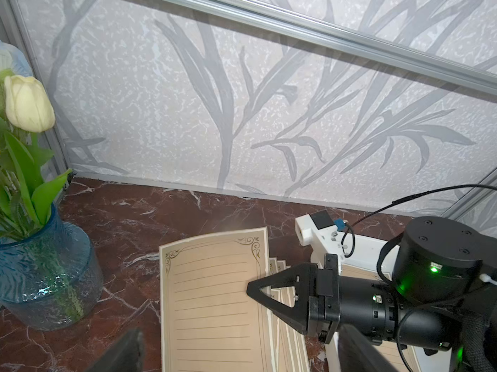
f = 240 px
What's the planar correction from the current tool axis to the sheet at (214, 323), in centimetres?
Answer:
3.0 centimetres left; 15.9 centimetres down
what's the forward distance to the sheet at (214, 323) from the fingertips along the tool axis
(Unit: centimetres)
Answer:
13.0 centimetres
